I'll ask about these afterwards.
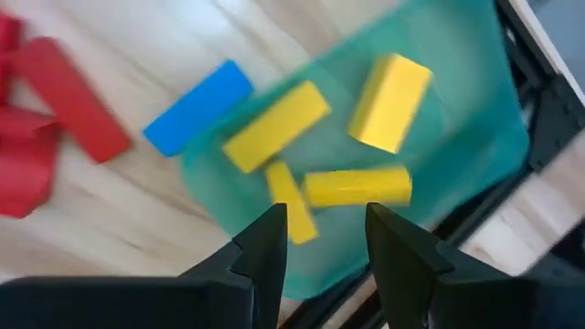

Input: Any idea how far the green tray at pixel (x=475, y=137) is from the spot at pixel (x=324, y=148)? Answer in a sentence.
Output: Measured in 3D, the distance from the green tray at pixel (x=475, y=137) to the spot at pixel (x=324, y=148) is 0.11 m.
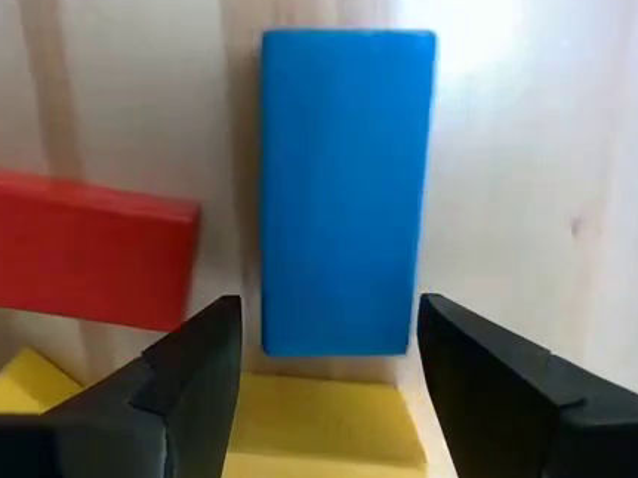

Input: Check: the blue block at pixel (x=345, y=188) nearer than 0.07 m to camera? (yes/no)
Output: No
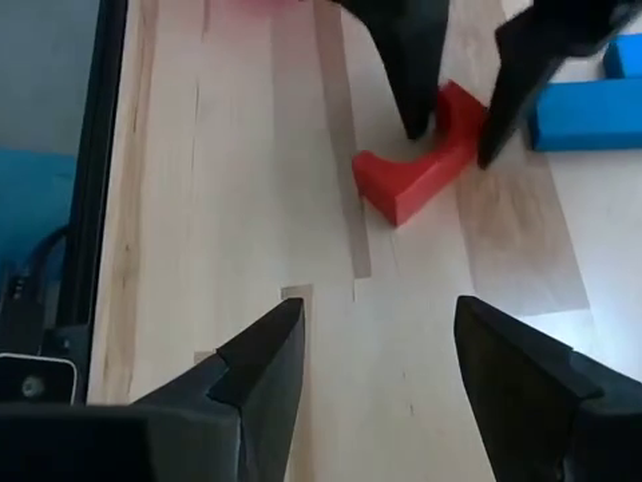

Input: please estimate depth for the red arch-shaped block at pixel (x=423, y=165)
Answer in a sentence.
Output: The photo places the red arch-shaped block at pixel (x=423, y=165) at a depth of 0.18 m.
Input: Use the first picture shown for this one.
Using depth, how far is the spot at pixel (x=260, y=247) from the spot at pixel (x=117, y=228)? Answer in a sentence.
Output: In the real scene, the spot at pixel (x=260, y=247) and the spot at pixel (x=117, y=228) are separated by 0.20 m, point to point.
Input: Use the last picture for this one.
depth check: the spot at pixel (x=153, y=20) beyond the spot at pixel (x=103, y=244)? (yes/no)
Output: Yes
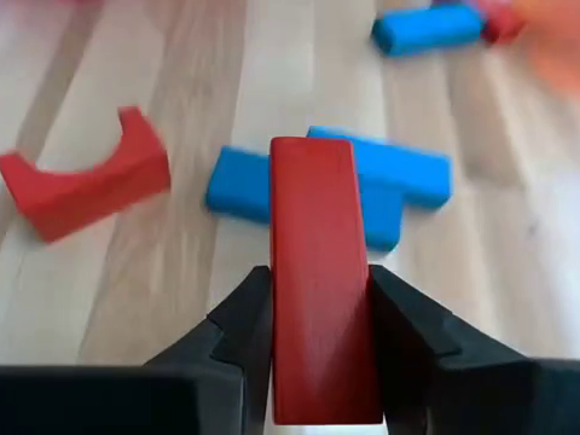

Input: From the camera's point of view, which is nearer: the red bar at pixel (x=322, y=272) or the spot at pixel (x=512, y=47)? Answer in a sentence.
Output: Of the red bar at pixel (x=322, y=272) and the spot at pixel (x=512, y=47), the one in front from the camera's view is the red bar at pixel (x=322, y=272).
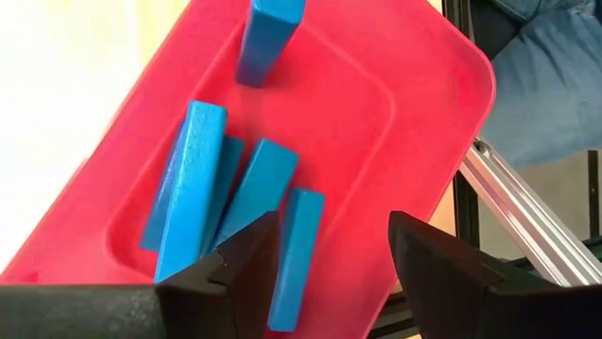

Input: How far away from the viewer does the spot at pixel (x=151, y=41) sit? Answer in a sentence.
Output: The spot at pixel (x=151, y=41) has a depth from the camera of 0.16 m.
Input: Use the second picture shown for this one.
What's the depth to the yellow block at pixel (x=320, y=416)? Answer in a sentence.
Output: The yellow block at pixel (x=320, y=416) appears at a camera distance of 0.12 m.
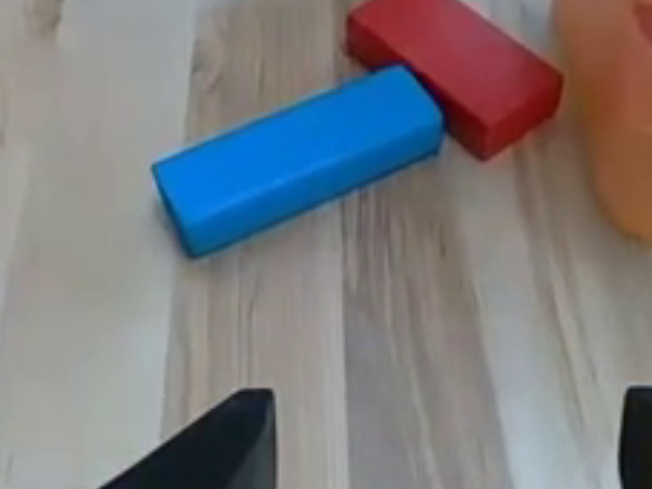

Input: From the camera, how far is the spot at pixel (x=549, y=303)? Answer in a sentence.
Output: As far as I can tell, the spot at pixel (x=549, y=303) is 0.23 m from the camera.
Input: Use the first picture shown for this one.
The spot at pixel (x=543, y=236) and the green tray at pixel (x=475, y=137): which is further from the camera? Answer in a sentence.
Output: Of the spot at pixel (x=543, y=236) and the green tray at pixel (x=475, y=137), the more distant from the viewpoint is the spot at pixel (x=543, y=236).
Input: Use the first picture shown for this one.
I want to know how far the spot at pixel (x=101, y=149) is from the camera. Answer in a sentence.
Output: The distance between the lens and the spot at pixel (x=101, y=149) is 0.19 m.
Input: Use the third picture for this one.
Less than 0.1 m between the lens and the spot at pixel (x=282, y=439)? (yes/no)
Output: Yes
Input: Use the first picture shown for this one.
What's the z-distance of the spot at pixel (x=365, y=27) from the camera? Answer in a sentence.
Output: Measured from the camera, the spot at pixel (x=365, y=27) is 0.21 m away.
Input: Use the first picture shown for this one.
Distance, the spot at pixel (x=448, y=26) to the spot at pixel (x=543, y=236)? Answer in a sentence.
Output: Measured in 3D, the distance from the spot at pixel (x=448, y=26) to the spot at pixel (x=543, y=236) is 0.26 m.
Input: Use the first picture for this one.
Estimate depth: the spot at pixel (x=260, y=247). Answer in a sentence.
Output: From the lens, the spot at pixel (x=260, y=247) is about 0.07 m away.
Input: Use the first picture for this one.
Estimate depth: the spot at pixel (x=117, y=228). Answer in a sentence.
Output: Along the camera's viewing axis, the spot at pixel (x=117, y=228) is 0.22 m out.
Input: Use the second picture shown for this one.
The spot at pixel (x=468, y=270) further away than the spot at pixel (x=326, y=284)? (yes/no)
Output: Yes
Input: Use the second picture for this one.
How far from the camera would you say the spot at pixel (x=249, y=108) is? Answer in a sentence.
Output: Along the camera's viewing axis, the spot at pixel (x=249, y=108) is 0.11 m out.
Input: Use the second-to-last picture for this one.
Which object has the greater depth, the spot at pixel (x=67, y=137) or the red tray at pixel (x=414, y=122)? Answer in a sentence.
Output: Of the spot at pixel (x=67, y=137) and the red tray at pixel (x=414, y=122), the more remote from the camera is the red tray at pixel (x=414, y=122).
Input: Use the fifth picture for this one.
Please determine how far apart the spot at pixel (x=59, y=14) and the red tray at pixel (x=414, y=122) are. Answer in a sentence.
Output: The distance separating the spot at pixel (x=59, y=14) and the red tray at pixel (x=414, y=122) is roughly 0.19 m.
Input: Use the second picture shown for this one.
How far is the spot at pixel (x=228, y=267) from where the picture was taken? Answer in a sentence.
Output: The spot at pixel (x=228, y=267) has a depth from the camera of 0.12 m.
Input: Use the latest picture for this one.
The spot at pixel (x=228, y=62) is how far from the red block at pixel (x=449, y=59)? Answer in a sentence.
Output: Going straight from the red block at pixel (x=449, y=59) to the spot at pixel (x=228, y=62) covers 0.07 m.
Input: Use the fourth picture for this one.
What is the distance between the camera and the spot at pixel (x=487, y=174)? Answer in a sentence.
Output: The spot at pixel (x=487, y=174) has a depth from the camera of 0.23 m.
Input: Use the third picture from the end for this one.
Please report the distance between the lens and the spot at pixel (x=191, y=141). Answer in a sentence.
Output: The distance from the camera to the spot at pixel (x=191, y=141) is 0.20 m.
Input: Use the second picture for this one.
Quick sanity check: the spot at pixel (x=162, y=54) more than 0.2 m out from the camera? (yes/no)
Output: No
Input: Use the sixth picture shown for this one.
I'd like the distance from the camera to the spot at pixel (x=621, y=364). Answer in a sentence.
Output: Along the camera's viewing axis, the spot at pixel (x=621, y=364) is 0.22 m out.
